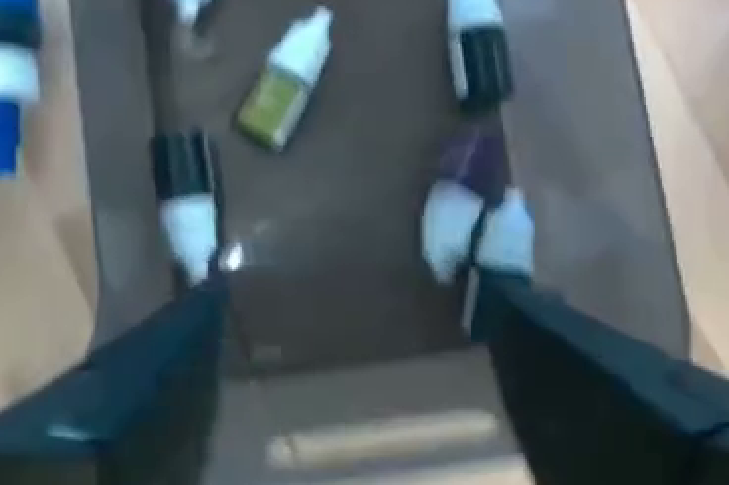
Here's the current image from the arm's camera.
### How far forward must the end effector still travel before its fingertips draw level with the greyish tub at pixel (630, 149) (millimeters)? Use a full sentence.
Ignoring sideways offset, the greyish tub at pixel (630, 149) is ahead of the fingertips along the gripper's axis by 121 millimeters.

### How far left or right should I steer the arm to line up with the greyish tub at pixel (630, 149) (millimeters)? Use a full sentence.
The off-center distance of the greyish tub at pixel (630, 149) from the gripper centerline is 101 millimeters right.

